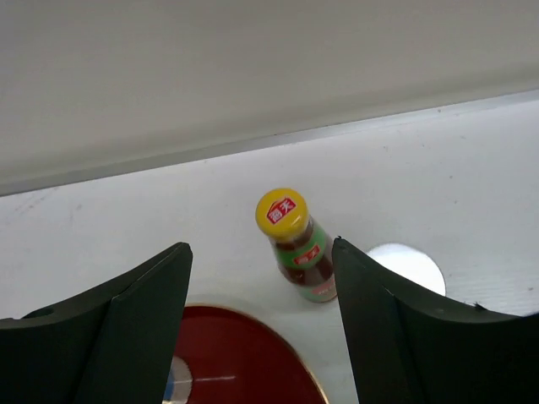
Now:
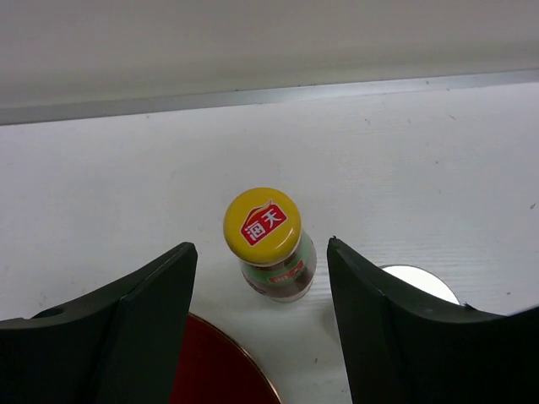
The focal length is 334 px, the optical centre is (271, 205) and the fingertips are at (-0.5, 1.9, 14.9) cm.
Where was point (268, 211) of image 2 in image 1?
[284, 202]
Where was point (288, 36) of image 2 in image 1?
[310, 88]
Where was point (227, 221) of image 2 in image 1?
[257, 211]
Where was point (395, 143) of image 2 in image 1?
[411, 164]
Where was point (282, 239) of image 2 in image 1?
[293, 219]
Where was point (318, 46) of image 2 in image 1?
[336, 93]
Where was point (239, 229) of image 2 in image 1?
[265, 215]
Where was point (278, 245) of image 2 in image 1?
[291, 223]
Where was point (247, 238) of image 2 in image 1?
[270, 220]
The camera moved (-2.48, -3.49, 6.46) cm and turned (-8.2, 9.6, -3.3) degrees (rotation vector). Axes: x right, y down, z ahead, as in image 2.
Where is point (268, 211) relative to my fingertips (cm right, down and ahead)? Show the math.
Match in image 1: (284, 202)
Lens distortion: small
Without the rotation = (284, 202) rotated by (8.2, -9.6, 3.3) degrees = (229, 153)
Disparity in y = 153 − 211 = -58 px
Pixels from centre = 153 − 205 = -52 px
Depth = (focal length × move down − pixels from centre × move ahead) ÷ disparity = (334 × (-3.49) − (-52) × 6.46) ÷ (-58) = (-1165.66 − (-335.92)) ÷ (-58) = -829.74 ÷ (-58) = 14.3 cm
Right of the camera = (x − centre x) × depth ÷ focal length = (268 − 271) × 14.3 ÷ 334 = -0.1 cm
Down from the camera = (y − centre y) × depth ÷ focal length = (211 − 205) × 14.3 ÷ 334 = 0.3 cm
Offset = (right, down, depth) − fingertips = (-0.1, 0.3, 14.3) − (-0.5, 1.9, 14.9) = (0.4, -1.6, -0.6) cm
If I closed now, would that point be between the fingertips? maybe
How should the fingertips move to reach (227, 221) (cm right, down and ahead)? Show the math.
Match in image 1: (257, 211)
Lens distortion: small
Without the rotation = (257, 211) rotated by (8.2, -9.6, 3.3) degrees = (201, 160)
Disparity in y = 160 − 221 = -61 px
Pixels from centre = 160 − 205 = -45 px
Depth = (focal length × move down − pixels from centre × move ahead) ÷ disparity = (334 × (-3.49) − (-45) × 6.46) ÷ (-61) = (-1165.66 − (-290.7)) ÷ (-61) = -874.96 ÷ (-61) = 14.3 cm
Right of the camera = (x − centre x) × depth ÷ focal length = (227 − 271) × 14.3 ÷ 334 = -1.9 cm
Down from the camera = (y − centre y) × depth ÷ focal length = (221 − 205) × 14.3 ÷ 334 = 0.7 cm
Offset = (right, down, depth) − fingertips = (-1.9, 0.7, 14.3) − (-0.5, 1.9, 14.9) = (-1.4, -1.2, -0.6) cm
If I closed now, would that point be between the fingertips? maybe
